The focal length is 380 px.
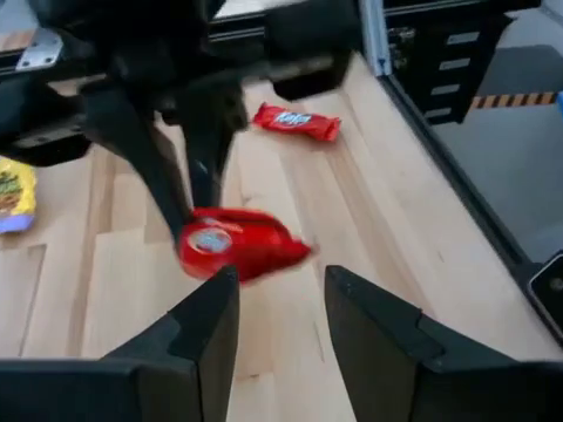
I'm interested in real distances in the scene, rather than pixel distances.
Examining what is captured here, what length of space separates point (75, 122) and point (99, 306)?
6.10 inches

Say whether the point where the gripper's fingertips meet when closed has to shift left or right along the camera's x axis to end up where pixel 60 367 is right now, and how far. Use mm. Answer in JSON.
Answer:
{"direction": "left", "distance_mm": 21}

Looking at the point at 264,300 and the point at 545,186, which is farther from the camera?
the point at 545,186

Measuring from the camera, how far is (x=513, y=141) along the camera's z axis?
167.5cm

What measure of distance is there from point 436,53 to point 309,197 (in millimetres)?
388

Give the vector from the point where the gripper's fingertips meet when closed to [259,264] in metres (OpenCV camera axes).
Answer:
(-0.009, 0.000, 0.035)

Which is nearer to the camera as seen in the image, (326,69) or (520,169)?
(326,69)

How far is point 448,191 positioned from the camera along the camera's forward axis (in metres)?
0.347

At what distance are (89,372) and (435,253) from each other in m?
0.305

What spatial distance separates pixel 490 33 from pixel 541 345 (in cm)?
48.8

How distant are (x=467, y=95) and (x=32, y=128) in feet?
2.168

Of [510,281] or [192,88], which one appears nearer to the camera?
[192,88]

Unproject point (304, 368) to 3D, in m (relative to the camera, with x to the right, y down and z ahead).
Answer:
(0.014, 0.103, 0.249)

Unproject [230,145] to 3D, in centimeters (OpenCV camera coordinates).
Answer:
(-2.8, -3.5, 20.3)

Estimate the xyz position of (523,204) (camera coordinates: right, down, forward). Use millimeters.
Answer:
(875, -23, 1452)

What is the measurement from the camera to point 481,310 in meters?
0.275

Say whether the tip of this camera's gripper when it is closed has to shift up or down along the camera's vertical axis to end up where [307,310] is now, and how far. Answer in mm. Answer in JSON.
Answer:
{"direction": "down", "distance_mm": 51}

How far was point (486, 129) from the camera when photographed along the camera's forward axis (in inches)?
68.03

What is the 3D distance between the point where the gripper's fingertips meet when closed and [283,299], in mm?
177

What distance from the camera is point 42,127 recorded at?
0.175 m

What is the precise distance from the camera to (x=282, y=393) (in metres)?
0.239

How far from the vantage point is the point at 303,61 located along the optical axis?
0.582 ft

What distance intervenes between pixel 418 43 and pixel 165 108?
50.1 cm

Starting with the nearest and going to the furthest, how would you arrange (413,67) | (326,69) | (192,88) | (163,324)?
(163,324) < (192,88) < (326,69) < (413,67)

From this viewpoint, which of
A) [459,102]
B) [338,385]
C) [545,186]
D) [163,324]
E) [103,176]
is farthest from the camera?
[545,186]

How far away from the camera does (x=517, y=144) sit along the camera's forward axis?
5.437 feet

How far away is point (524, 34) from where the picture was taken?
229.5 cm
